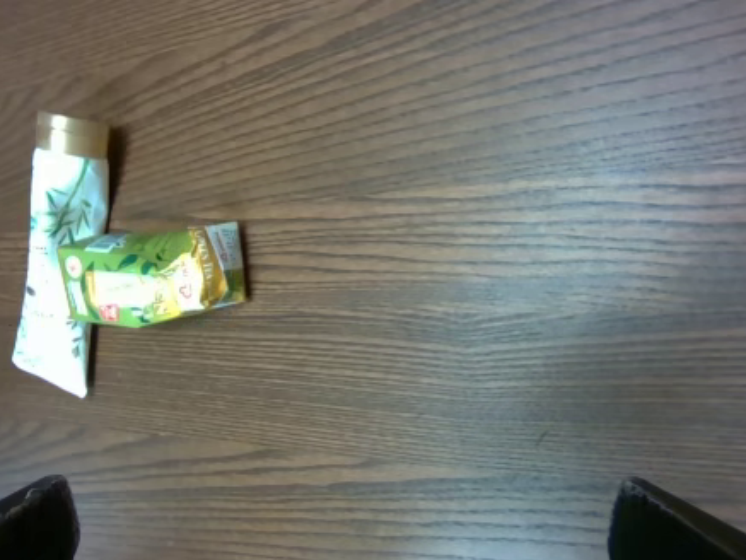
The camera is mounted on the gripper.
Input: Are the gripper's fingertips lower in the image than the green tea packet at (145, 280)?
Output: Yes.
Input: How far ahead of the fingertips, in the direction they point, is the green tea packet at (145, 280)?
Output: 0.256 m.
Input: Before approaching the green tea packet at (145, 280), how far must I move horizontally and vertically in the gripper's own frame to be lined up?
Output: 0.126 m left, 0.062 m down.
